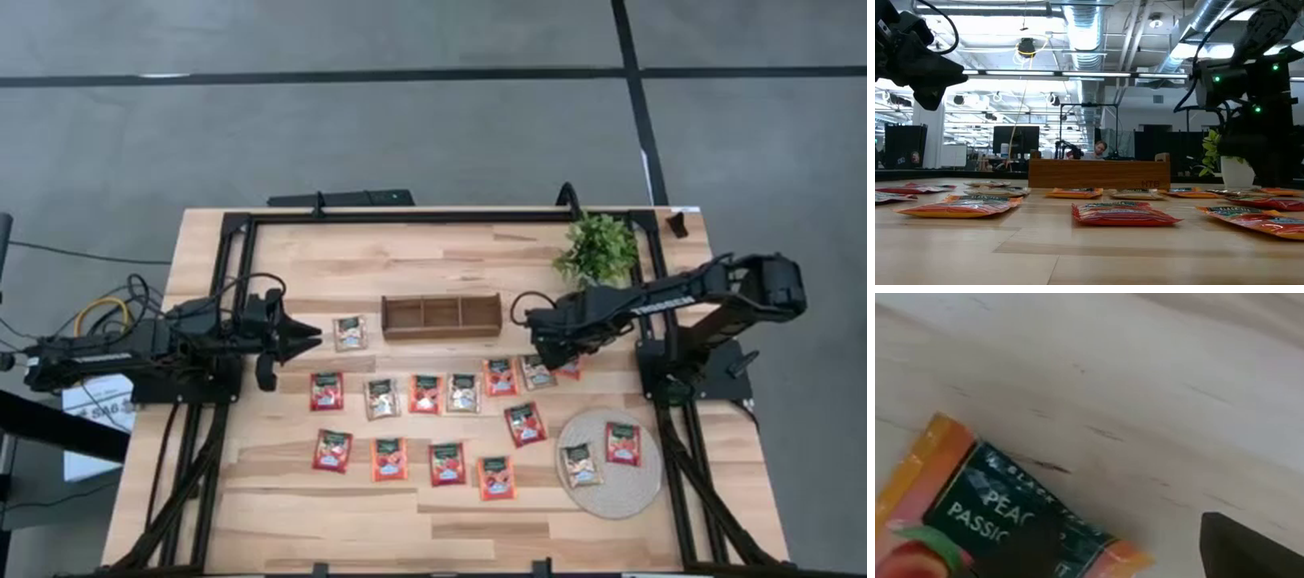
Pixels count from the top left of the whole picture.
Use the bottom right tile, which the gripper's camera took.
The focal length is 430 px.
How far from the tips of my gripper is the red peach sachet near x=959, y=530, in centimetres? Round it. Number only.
4
